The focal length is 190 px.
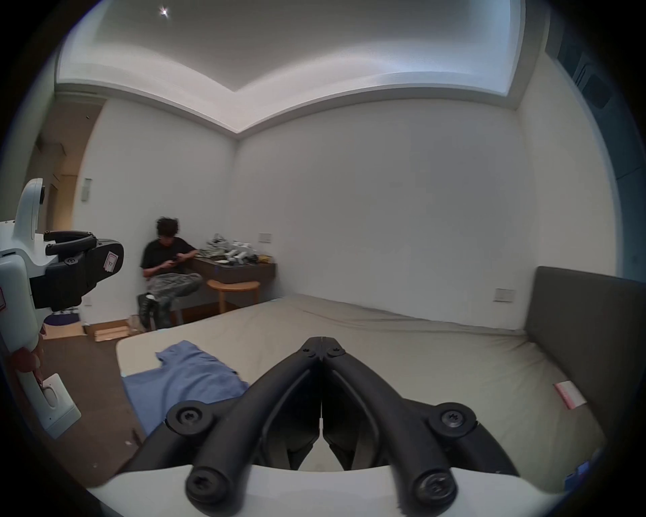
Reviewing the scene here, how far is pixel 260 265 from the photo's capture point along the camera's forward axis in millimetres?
1699

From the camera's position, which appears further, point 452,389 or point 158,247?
point 158,247

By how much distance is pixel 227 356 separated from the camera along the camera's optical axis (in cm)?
66.0

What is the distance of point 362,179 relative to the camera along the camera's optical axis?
143.1 centimetres

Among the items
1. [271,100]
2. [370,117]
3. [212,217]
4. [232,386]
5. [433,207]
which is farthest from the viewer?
[212,217]

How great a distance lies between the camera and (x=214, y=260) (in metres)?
1.642

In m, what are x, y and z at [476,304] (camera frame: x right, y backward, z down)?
(1.097, -1.049, 0.326)

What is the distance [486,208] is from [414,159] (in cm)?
65.2

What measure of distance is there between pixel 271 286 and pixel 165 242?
46.63 inches

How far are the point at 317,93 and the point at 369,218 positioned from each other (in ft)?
4.736

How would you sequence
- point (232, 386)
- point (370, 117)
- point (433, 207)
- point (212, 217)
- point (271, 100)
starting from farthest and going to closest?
point (212, 217), point (271, 100), point (370, 117), point (433, 207), point (232, 386)

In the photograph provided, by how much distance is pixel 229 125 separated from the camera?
73.81 inches

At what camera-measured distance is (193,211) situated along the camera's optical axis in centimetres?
183.4

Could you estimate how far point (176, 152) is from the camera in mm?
1489

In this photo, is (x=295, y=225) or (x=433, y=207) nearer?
(x=433, y=207)

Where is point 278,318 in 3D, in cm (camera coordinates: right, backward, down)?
(-28.0, -113.1, 37.2)

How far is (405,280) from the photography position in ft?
4.284

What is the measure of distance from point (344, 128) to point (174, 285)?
6.266 ft

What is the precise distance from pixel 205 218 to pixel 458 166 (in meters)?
2.585

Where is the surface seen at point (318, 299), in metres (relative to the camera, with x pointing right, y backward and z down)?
(-0.037, -1.599, 0.342)

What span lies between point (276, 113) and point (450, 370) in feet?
8.422

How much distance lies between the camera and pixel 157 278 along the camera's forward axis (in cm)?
116.9

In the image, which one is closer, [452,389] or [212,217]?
[452,389]
